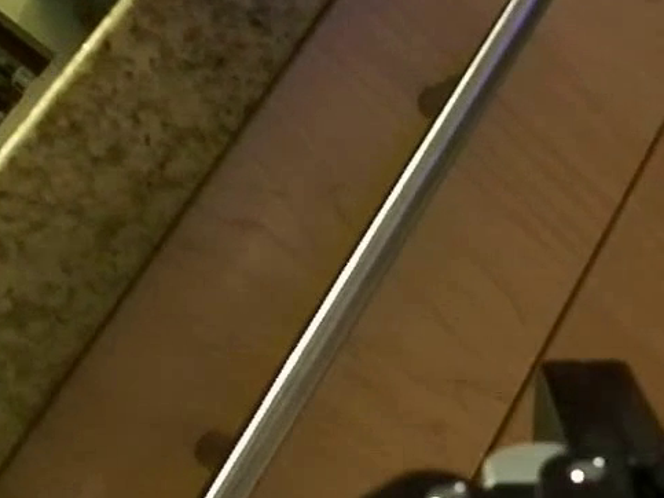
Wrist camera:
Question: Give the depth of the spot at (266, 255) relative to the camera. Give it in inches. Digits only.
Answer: 11.1

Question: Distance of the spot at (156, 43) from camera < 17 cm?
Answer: no

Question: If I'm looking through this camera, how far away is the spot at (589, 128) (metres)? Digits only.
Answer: 0.337

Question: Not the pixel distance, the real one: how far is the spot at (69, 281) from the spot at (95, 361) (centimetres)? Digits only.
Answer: 2.9

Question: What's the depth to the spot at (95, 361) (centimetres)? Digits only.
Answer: 25.6

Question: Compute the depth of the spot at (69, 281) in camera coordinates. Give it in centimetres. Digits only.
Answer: 23.6

